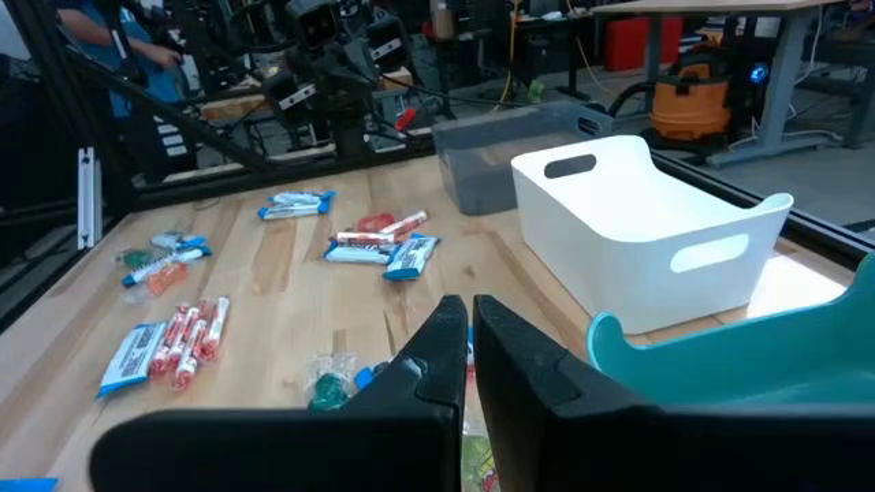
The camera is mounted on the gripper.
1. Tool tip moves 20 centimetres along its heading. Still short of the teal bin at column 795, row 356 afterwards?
No.
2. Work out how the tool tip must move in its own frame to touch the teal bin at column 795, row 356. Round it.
Move the gripper 8 inches right, 4 inches down and 4 inches forward.
